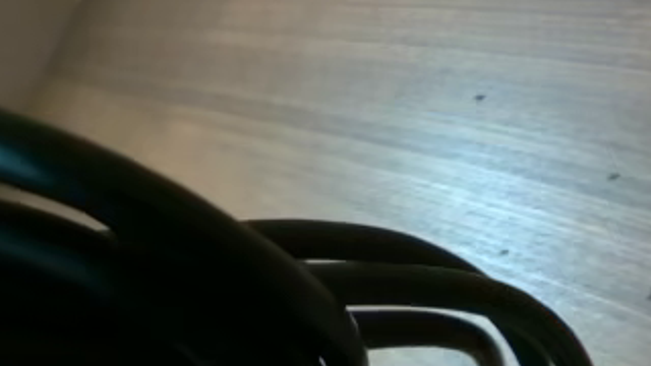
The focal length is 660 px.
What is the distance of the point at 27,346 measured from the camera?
0.230ft

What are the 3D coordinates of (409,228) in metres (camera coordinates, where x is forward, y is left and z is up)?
(0.367, -0.047, -0.026)

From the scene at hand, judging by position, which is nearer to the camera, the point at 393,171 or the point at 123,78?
the point at 393,171

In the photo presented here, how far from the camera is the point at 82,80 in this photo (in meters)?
0.726

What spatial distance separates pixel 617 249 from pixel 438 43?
17.3 cm

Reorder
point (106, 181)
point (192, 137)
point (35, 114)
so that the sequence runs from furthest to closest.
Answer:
point (35, 114) → point (192, 137) → point (106, 181)

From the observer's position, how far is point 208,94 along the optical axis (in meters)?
0.550

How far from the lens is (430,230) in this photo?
0.357 meters

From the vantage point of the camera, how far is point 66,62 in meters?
0.772

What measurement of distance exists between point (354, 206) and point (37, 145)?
1.100 feet

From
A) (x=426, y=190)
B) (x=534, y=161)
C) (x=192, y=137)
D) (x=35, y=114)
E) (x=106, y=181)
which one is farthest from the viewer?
(x=35, y=114)

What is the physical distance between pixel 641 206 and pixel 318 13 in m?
0.282

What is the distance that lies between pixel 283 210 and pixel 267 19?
0.573 feet

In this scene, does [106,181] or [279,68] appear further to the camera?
[279,68]

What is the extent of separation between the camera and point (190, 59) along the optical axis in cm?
59.0

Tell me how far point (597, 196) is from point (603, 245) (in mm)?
24

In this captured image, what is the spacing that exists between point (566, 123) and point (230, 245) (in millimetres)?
285

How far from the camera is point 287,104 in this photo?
0.477 m

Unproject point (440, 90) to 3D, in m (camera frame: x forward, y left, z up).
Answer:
(0.389, -0.068, 0.054)

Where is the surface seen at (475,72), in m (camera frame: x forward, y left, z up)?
(0.376, -0.085, 0.062)

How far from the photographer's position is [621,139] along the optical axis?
1.002ft

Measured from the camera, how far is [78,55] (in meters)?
0.752

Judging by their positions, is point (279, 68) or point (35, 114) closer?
point (279, 68)
